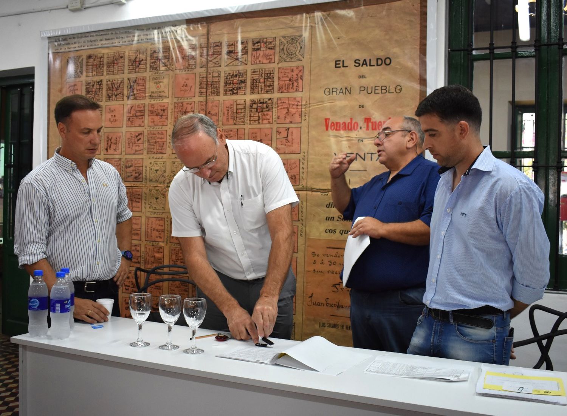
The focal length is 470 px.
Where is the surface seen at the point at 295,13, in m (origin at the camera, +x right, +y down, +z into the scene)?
(0.08, -1.27, 3.09)

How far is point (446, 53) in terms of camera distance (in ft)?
9.30

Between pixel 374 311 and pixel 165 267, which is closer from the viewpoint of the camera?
pixel 374 311

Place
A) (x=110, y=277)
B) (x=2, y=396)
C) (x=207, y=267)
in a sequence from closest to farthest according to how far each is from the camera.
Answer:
1. (x=207, y=267)
2. (x=110, y=277)
3. (x=2, y=396)

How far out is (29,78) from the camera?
4.31 meters

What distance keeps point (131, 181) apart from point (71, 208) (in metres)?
1.23

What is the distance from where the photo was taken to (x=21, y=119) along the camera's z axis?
452 cm

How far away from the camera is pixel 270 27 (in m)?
3.16

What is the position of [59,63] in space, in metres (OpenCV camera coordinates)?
(-1.81, -1.17, 3.83)

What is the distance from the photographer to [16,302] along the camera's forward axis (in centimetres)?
443

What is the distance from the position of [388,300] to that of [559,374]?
81 cm

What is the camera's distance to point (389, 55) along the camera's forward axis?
2.86 m

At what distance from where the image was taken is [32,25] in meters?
3.94

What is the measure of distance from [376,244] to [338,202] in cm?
44

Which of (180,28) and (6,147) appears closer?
(180,28)

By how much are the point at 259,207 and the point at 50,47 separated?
2.77 metres

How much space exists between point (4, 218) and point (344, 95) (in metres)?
3.56

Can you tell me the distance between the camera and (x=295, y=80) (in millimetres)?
3102

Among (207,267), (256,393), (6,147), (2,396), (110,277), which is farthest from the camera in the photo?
(6,147)

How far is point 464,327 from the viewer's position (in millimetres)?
1663

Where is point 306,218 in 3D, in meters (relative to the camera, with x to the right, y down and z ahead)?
(0.15, 0.07, 3.09)

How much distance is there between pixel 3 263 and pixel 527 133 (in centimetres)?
466

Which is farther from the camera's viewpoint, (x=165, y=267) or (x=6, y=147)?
(x=6, y=147)
